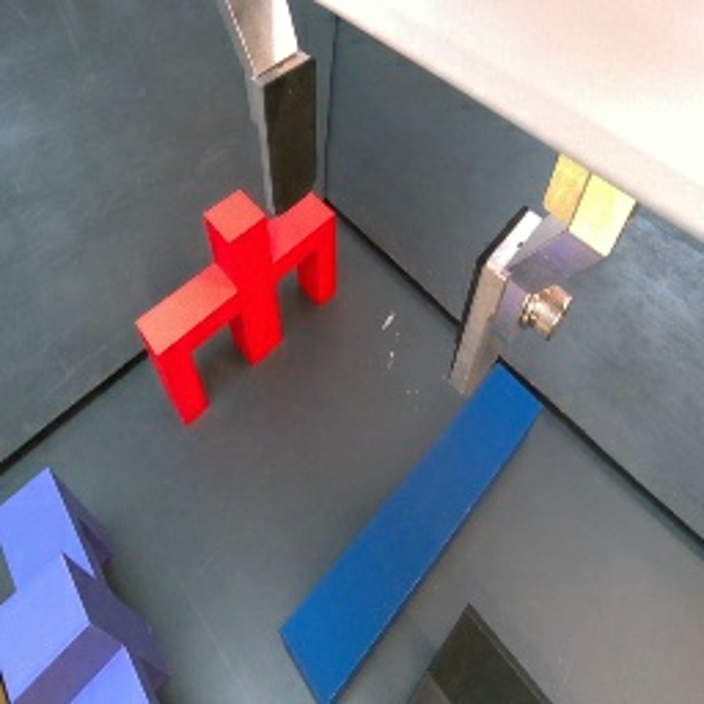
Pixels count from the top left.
Question: Which lies at a shorter distance from the camera: the spot at <394, 444> or the spot at <295, 89>?
Answer: The spot at <295, 89>

Question: Is the distance from the camera to the spot at <133, 133> smaller than the distance from the camera to the spot at <655, 394>?
Answer: No

Question: Farther one, the spot at <380, 218> or the spot at <100, 155>?
Answer: The spot at <380, 218>

Question: Please report the distance between the lens and the spot at <169, 86>. Answer in cm.
Answer: About 35.4cm

Question: In the actual world, the spot at <655, 394> is how far from the spot at <394, 444>, in cm?
Answer: About 18.3cm

